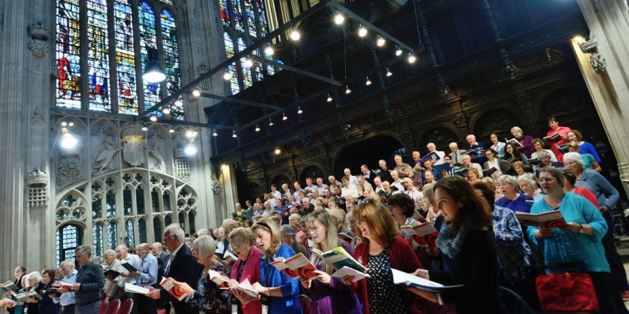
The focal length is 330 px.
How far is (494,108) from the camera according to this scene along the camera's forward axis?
8242 mm

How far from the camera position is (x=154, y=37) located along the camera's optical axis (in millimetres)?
15375

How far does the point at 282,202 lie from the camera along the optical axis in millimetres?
9680

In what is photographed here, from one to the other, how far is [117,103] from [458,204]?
14.7 m

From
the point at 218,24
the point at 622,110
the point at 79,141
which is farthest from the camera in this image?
the point at 218,24

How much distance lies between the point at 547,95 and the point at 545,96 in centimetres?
6

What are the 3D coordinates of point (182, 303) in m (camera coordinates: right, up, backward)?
(-1.44, -1.61, -3.63)

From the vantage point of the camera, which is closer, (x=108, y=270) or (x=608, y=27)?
(x=108, y=270)

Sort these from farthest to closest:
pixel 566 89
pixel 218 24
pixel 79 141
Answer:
pixel 218 24
pixel 79 141
pixel 566 89

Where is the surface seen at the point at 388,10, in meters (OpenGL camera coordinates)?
(2.75, 5.46, -12.33)

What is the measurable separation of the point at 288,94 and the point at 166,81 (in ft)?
20.1

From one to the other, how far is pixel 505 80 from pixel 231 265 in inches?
298

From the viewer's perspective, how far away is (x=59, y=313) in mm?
5711

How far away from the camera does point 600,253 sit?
7.27 ft

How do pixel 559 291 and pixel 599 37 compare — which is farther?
pixel 599 37

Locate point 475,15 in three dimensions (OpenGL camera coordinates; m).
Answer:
(4.22, 3.71, -8.69)

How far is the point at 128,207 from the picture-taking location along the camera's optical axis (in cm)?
1256

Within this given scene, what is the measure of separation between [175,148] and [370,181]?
30.0ft

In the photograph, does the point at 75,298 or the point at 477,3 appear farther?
the point at 477,3

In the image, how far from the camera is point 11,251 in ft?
30.8

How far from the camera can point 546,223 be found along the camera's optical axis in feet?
6.98

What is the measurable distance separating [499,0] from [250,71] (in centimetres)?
1265

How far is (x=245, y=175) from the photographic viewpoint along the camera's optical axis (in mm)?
13938
